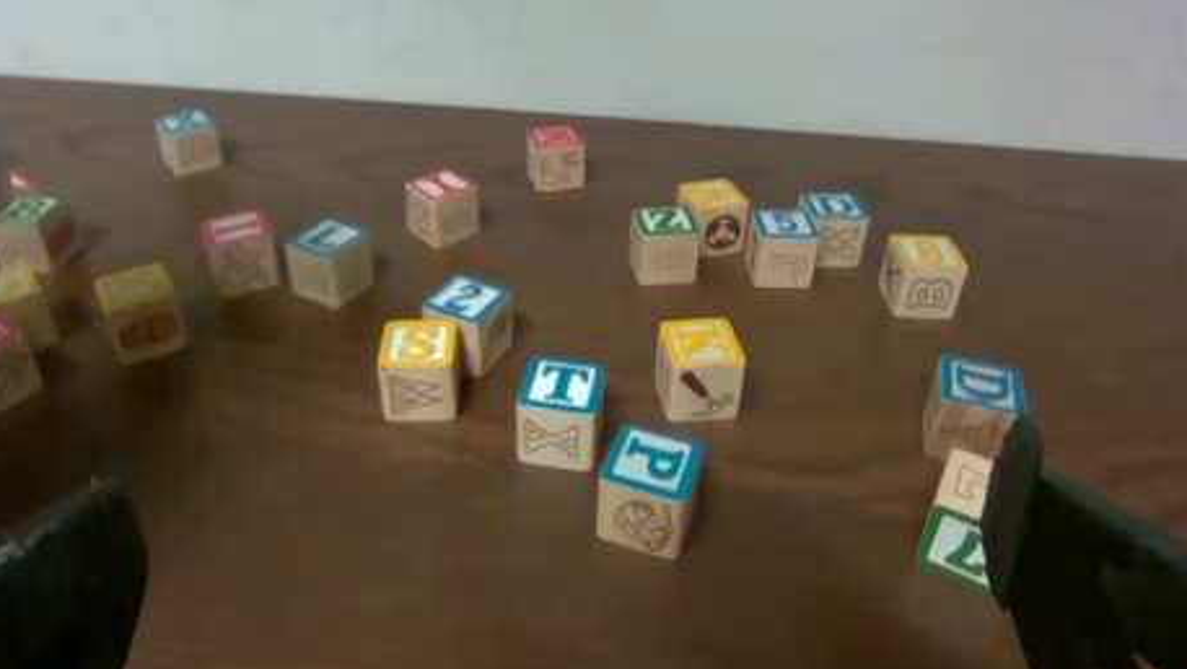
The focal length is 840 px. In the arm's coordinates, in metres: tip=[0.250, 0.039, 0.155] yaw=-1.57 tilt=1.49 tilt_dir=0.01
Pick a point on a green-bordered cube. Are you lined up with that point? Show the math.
Green-bordered cube: pixel (662, 224)
Where the gripper would land if lowered vertically: below the image
Error right in the image ~ 0.046 m
Error up in the image ~ 0.309 m
Image right, in the arm's axes = (cos(yaw), sin(yaw)) = (cos(-1.57), sin(-1.57)) = (0.001, -1.000)
Image up, in the arm's axes = (-sin(yaw), cos(yaw)) = (1.000, 0.001)
Move = error right * image right + error up * image up = 0.046 * (0.001, -1.000) + 0.309 * (1.000, 0.001) = (0.309, -0.046) m
New position = tip + move = (0.250, 0.039) + (0.309, -0.046) = (0.559, -0.007) m
Length of the move = sqrt(0.309**2 + (-0.046)**2) = 0.312 m
Lined up (within 0.02 m)? 0.312 >= 0.02, so no
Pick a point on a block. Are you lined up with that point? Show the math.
Block: pixel (651, 470)
Where the gripper would land if lowered vertically: below the image
Error right in the image ~ 0.028 m
Error up in the image ~ 0.144 m
Image right, in the arm's axes = (cos(yaw), sin(yaw)) = (cos(-1.57), sin(-1.57)) = (0.001, -1.000)
Image up, in the arm's axes = (-sin(yaw), cos(yaw)) = (1.000, 0.001)
Move = error right * image right + error up * image up = 0.028 * (0.001, -1.000) + 0.144 * (1.000, 0.001) = (0.144, -0.028) m
New position = tip + move = (0.250, 0.039) + (0.144, -0.028) = (0.394, 0.011) m
Length of the move = sqrt(0.144**2 + (-0.028)**2) = 0.147 m
Lined up (within 0.02 m)? 0.147 >= 0.02, so no
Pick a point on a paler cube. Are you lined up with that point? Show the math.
Paler cube: pixel (327, 250)
Where the gripper would land if lowered vertically: below the image
Error right in the image ~ -0.115 m
Error up in the image ~ 0.281 m
Image right, in the arm's axes = (cos(yaw), sin(yaw)) = (cos(-1.57), sin(-1.57)) = (0.001, -1.000)
Image up, in the arm's axes = (-sin(yaw), cos(yaw)) = (1.000, 0.001)
Move = error right * image right + error up * image up = -0.115 * (0.001, -1.000) + 0.281 * (1.000, 0.001) = (0.281, 0.115) m
New position = tip + move = (0.250, 0.039) + (0.281, 0.115) = (0.531, 0.154) m
Length of the move = sqrt(0.281**2 + 0.115**2) = 0.304 m
Lined up (within 0.02 m)? 0.304 >= 0.02, so no
